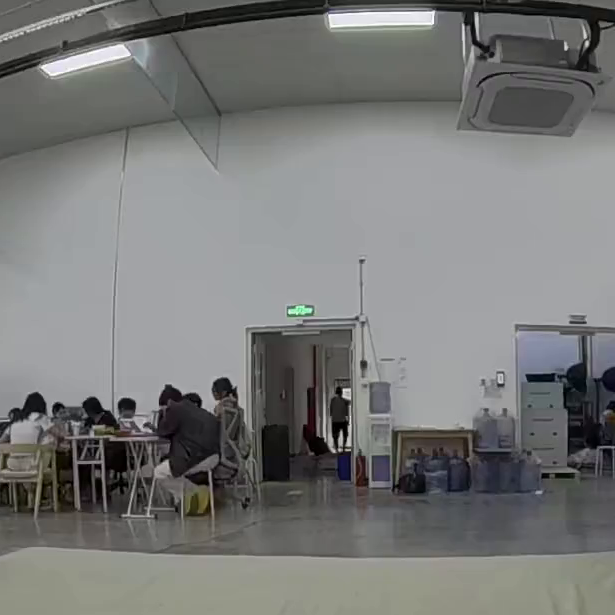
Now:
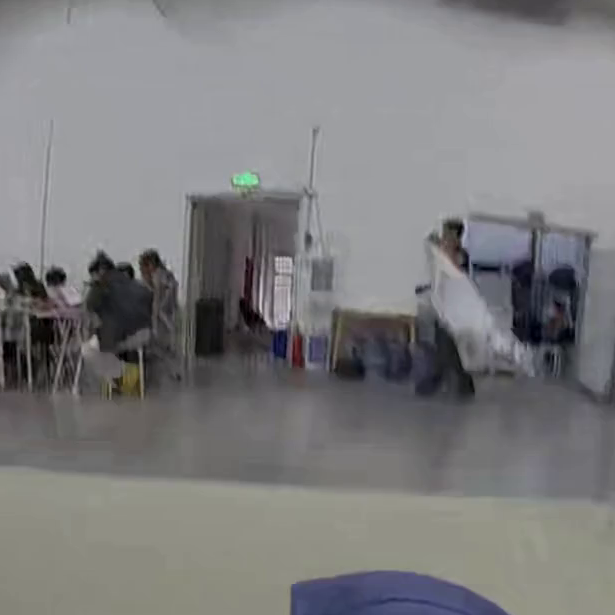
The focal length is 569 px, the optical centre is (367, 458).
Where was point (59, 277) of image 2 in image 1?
[130, 406]
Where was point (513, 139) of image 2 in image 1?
[547, 248]
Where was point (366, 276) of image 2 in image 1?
[421, 396]
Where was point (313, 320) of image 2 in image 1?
[374, 441]
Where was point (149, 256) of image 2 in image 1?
[217, 383]
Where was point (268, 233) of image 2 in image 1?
[327, 364]
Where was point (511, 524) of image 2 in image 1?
[540, 571]
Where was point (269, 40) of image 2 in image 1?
[310, 177]
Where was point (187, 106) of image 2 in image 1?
[240, 245]
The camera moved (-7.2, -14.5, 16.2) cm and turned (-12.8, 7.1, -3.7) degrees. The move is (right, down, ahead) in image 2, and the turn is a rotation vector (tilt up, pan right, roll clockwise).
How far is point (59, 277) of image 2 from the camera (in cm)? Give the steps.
Match in image 1: (130, 406)
Lens distortion: too large to triangulate
Depth ≈ 529.5 cm
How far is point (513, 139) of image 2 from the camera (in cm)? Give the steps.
Match in image 1: (547, 248)
Lens distortion: too large to triangulate
Depth ≈ 637.0 cm
